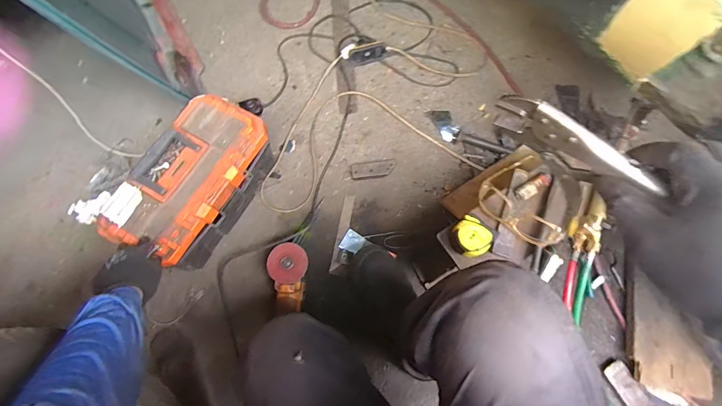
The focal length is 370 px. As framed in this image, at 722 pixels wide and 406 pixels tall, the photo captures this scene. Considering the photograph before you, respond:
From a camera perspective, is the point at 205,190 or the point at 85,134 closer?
the point at 205,190

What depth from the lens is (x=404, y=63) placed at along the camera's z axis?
44.16 inches

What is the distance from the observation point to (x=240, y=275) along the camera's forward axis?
0.900 metres

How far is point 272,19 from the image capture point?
1.159 m

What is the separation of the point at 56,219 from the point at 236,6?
2.712 ft

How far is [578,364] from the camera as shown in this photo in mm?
326

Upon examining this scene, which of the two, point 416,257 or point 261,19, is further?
point 261,19

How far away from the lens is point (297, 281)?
83.2 centimetres

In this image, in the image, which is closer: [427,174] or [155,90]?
[427,174]

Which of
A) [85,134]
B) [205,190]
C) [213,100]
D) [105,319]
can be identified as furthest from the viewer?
[85,134]

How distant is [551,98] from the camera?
1096 mm

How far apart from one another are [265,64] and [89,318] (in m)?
0.870

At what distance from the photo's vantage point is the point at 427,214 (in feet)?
3.138

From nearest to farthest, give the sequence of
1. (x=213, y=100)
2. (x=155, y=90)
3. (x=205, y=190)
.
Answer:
(x=205, y=190) < (x=213, y=100) < (x=155, y=90)

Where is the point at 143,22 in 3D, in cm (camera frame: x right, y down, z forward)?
(-61.3, -51.0, 103.4)

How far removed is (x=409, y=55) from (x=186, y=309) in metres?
0.942

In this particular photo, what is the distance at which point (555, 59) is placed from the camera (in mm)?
1094

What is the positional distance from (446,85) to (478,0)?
14.23 inches

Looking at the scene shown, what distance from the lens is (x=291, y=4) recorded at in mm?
1182

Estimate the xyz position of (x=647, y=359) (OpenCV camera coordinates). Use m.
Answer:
(0.632, 0.345, 0.809)

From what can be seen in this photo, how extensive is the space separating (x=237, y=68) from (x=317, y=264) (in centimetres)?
66.2

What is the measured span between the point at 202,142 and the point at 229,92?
0.330m

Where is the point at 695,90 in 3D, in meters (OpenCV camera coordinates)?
(0.478, -0.160, 0.523)
